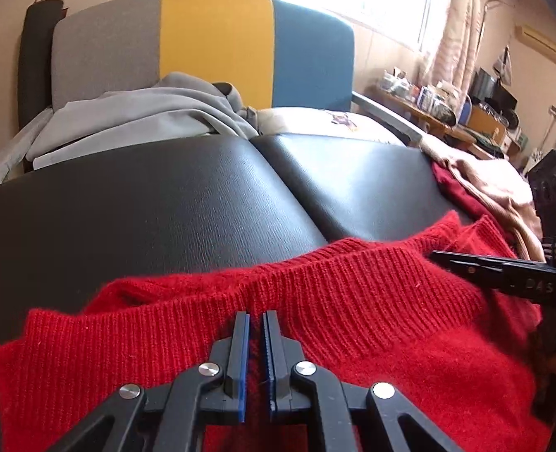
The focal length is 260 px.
Between the red knit sweater at pixel [341, 334] and the cluttered desk at pixel [445, 111], which is at greater depth? Return JSON.

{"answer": "cluttered desk"}

How much farther from the viewer is point [354, 86] than point [140, 235], in millimetres? Return JSON.

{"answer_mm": 1061}

So how far is point [418, 321] from the red knit sweater at pixel [341, 334], in millimetres? Return JSON.

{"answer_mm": 50}

What distance is point [418, 321] from the camera at, in millimetres? Return JSON.

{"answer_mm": 124}

depth from camera for point [139, 154]
Measure in millimetres. Return JSON.

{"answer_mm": 278}

